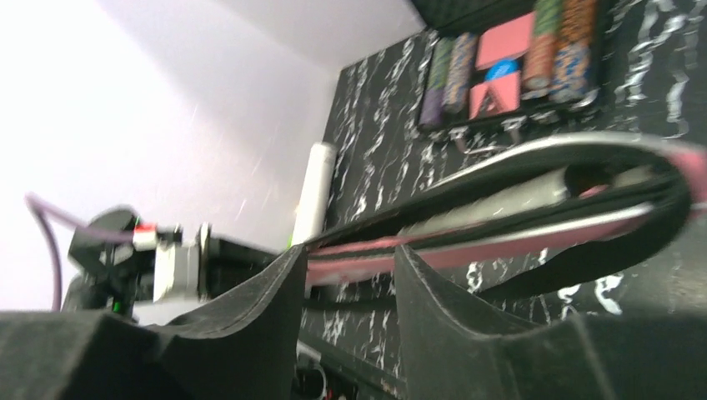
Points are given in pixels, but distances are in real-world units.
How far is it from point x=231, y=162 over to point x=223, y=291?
588 millimeters.

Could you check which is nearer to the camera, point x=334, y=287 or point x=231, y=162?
Point x=334, y=287.

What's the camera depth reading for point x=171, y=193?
828 millimeters.

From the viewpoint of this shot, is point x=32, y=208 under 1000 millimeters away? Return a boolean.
True

